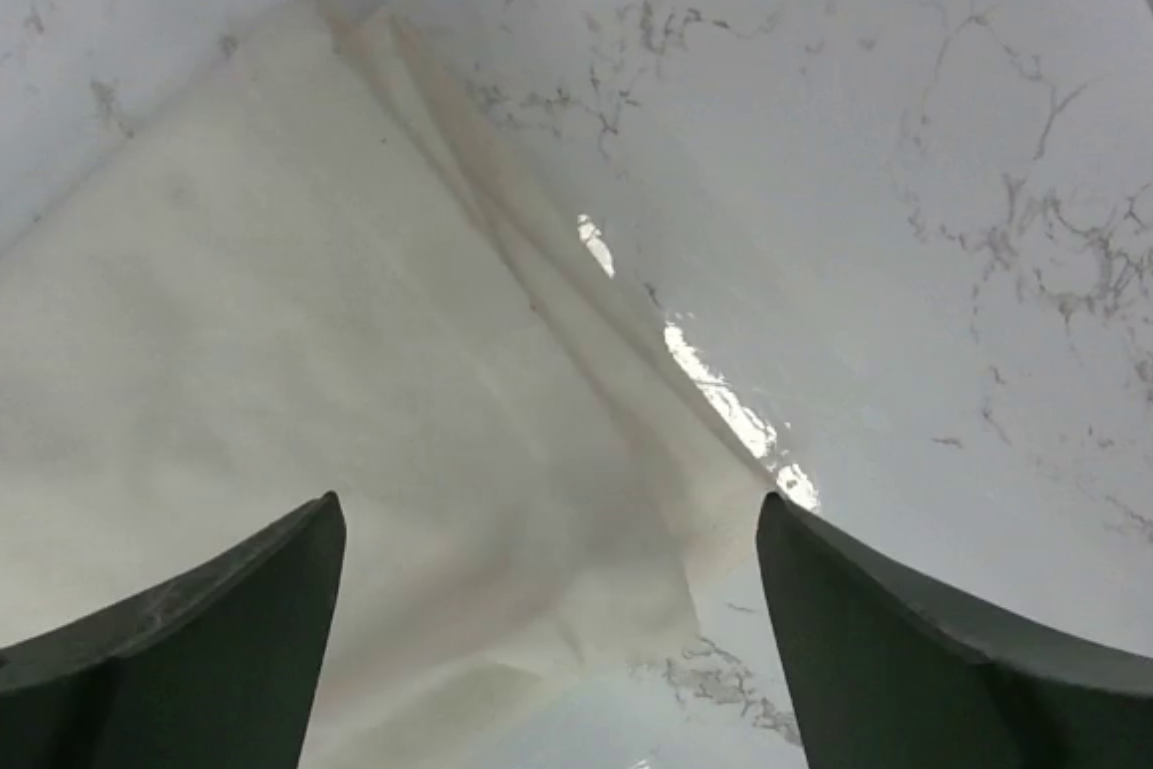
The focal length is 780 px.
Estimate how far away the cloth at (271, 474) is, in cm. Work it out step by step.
Real span ~ 17.9 cm
Endpoints: (56, 210), (483, 735)
Span in pixels = sqrt((483 - 56)**2 + (735 - 210)**2) = 677 px
Distance = focal length * real span / span in pixels = 780 * 17.9 / 677 = 20.6 cm
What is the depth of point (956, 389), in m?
0.208
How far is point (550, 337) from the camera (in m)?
0.198
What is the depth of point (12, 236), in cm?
18.4
